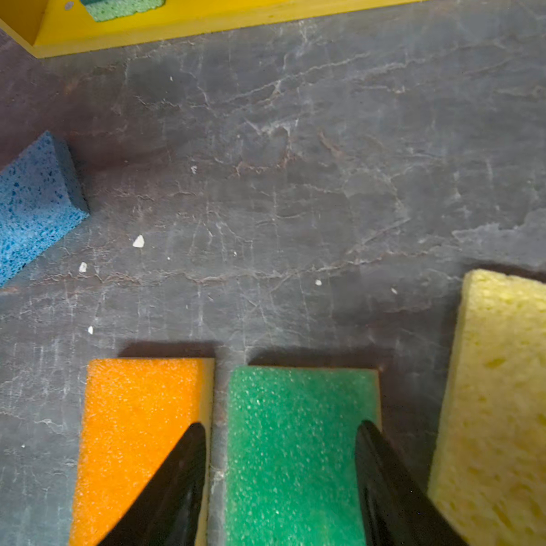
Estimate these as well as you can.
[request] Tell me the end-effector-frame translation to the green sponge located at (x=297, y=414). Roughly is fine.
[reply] Right by 0.01 meters, down by 0.03 meters and forward by 0.03 meters
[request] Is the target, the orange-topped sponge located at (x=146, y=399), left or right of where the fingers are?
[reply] Left
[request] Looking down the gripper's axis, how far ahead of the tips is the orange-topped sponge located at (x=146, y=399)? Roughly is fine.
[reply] Approx. 0.05 meters
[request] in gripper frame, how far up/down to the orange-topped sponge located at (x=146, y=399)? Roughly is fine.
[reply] Down by 0.04 meters
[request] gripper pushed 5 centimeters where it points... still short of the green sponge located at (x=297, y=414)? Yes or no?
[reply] No
